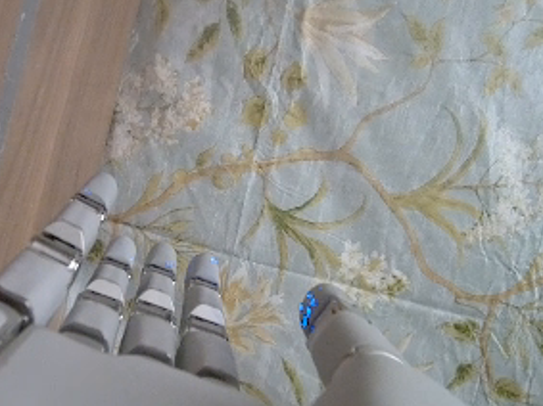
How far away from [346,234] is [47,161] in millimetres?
329

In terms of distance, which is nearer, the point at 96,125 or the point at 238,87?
the point at 96,125

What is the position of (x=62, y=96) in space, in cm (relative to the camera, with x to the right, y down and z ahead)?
(-15.5, -7.3, 30.0)

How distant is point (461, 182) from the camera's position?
52.5 centimetres

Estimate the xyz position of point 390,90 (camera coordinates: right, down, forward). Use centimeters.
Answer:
(12.0, -10.8, 51.5)

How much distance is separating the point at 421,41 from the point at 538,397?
39.5 centimetres

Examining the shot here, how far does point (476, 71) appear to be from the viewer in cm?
52.9

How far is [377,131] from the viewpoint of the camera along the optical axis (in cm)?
51.2

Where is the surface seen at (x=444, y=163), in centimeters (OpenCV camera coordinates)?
(17.8, -3.5, 52.2)

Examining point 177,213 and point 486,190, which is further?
point 486,190

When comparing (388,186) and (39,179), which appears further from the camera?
(388,186)

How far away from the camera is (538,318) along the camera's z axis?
0.54 metres

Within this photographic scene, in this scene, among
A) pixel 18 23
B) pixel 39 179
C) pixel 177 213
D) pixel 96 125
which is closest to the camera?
pixel 18 23

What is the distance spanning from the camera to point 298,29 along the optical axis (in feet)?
1.67

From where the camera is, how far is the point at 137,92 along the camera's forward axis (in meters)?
0.48

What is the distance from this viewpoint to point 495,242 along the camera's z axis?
1.745 feet

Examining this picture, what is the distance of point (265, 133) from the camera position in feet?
1.63

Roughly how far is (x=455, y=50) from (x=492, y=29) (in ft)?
0.13

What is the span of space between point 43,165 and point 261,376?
328 millimetres

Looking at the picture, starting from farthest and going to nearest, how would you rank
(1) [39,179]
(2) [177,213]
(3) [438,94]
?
(3) [438,94] → (2) [177,213] → (1) [39,179]

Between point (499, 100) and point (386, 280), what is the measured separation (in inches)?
8.28

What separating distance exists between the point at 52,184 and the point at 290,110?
0.909 feet

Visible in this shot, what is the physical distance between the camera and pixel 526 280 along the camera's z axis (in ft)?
1.77
